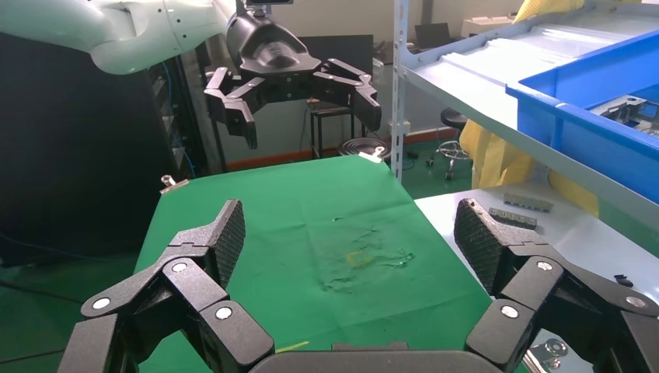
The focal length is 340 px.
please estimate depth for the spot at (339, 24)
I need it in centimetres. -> 227.4 centimetres.
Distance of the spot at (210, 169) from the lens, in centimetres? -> 238.9 centimetres.
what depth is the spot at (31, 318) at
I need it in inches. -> 62.7 inches.
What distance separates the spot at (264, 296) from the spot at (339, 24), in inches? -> 84.5 inches.
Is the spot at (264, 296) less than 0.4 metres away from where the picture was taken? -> No.
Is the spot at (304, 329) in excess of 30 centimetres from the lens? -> Yes.
